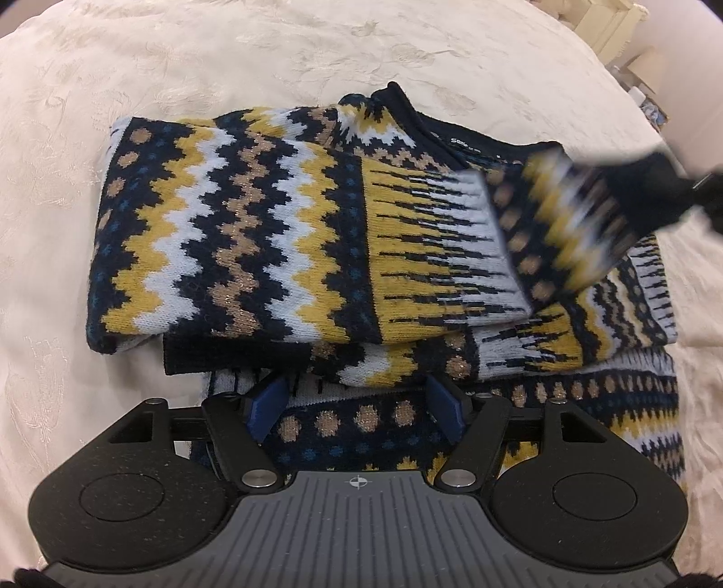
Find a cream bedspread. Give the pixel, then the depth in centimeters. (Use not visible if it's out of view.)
<225, 59>, 20.7 centimeters
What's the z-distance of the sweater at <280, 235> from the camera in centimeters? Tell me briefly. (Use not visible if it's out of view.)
The sweater at <280, 235> sits about 13.6 centimeters away.
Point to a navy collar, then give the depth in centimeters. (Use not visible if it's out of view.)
<452, 135>, 23.7 centimeters
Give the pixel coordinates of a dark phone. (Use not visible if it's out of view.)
not visible
